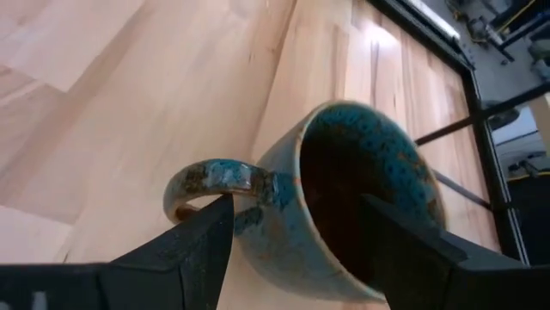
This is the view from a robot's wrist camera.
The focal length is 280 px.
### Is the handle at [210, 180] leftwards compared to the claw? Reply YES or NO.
YES

